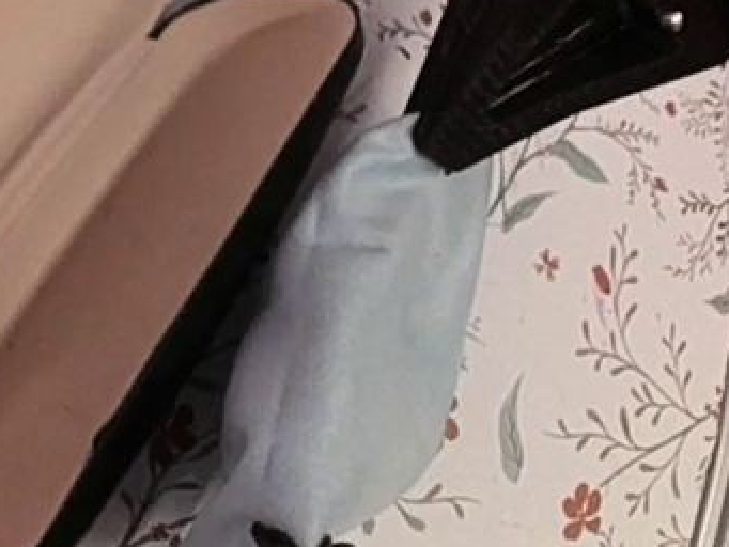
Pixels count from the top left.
**Question:** If I drew a straight line from the open black hard case near <16, 238> to the pale blue cleaning cloth near <355, 342>, how long would it be?
[A] 8.6 centimeters
[B] 4.8 centimeters
**Answer:** A

**Question:** What's the distance from my viewpoint to point <56, 229>?
[A] 3.4 centimeters
[B] 5.6 centimeters
[C] 15.8 centimeters
[D] 9.4 centimeters
**Answer:** C

**Question:** depth from camera for the pale blue cleaning cloth near <355, 342>
[A] 5.8 centimeters
[B] 12.0 centimeters
**Answer:** B

